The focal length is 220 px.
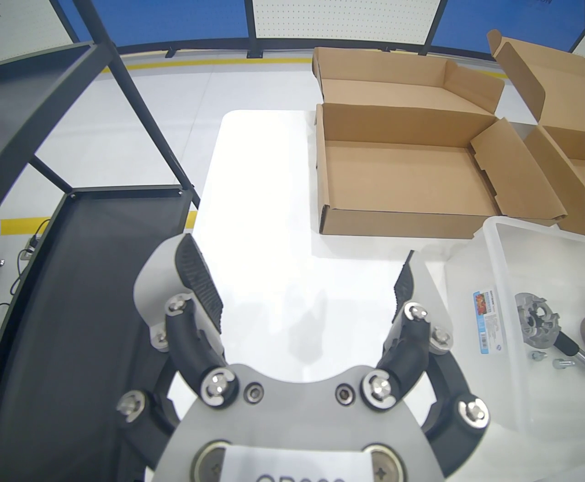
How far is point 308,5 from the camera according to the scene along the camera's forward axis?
157.1cm

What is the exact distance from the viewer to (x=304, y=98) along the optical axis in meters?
1.403

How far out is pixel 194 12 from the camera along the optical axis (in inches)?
61.90

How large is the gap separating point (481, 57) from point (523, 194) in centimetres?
245.4

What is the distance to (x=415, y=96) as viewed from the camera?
446 millimetres

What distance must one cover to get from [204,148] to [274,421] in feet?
4.332

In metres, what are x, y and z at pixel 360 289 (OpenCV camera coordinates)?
(0.092, 0.059, 0.279)

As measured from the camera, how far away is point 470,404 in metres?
0.064

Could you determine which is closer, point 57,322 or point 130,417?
point 130,417

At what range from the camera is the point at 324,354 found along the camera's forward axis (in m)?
0.246

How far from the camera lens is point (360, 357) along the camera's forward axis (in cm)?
24.4

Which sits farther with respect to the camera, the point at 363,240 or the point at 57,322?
the point at 57,322

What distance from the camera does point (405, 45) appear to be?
1732 millimetres

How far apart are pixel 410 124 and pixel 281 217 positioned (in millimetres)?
284

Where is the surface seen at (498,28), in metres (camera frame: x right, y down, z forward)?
(1.700, -1.740, 1.491)

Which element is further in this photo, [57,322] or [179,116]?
[179,116]

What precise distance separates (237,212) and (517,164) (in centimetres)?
43.6
